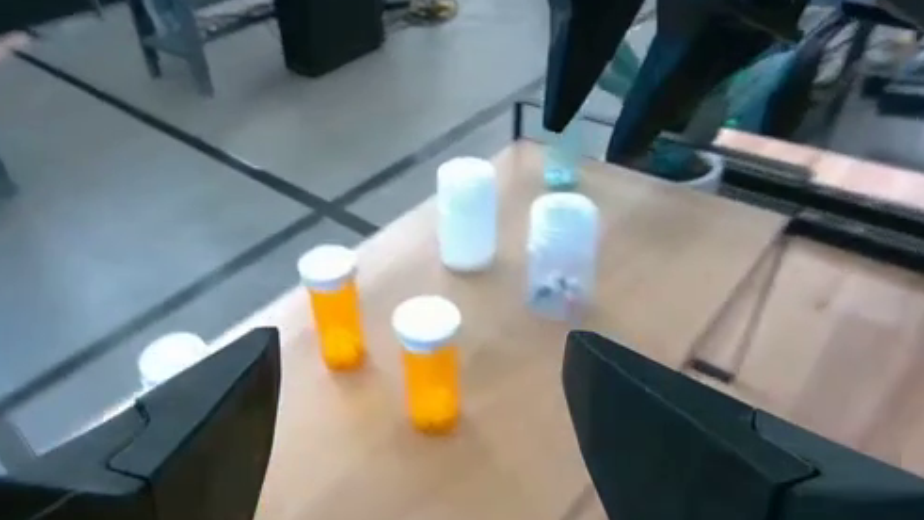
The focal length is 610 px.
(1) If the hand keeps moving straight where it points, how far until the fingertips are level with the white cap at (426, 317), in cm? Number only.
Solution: 12.3
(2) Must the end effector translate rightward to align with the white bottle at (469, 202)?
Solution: yes
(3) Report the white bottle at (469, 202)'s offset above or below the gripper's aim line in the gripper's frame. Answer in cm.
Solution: down: 3.3
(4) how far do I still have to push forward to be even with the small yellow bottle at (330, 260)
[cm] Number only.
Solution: 16.5
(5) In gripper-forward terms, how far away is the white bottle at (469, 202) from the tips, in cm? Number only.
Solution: 23.2
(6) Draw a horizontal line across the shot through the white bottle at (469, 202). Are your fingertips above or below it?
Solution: below
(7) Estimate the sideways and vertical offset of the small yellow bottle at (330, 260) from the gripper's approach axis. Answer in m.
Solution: left: 0.033, then down: 0.043
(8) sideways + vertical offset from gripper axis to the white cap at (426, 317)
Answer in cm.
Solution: right: 0.8, then down: 5.1
